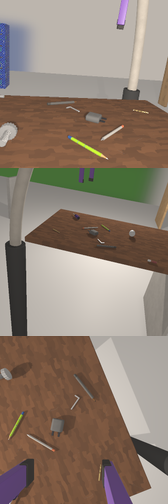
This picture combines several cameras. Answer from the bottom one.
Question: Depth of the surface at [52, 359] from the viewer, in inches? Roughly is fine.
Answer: About 18 inches.

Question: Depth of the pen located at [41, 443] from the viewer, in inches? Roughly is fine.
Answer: About 17 inches.

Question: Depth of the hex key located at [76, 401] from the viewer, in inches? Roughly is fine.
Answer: About 17 inches.

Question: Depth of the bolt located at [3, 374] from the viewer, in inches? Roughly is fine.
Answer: About 17 inches.

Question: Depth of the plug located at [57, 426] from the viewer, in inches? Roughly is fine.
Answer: About 17 inches.

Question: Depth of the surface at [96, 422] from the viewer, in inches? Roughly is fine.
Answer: About 17 inches.

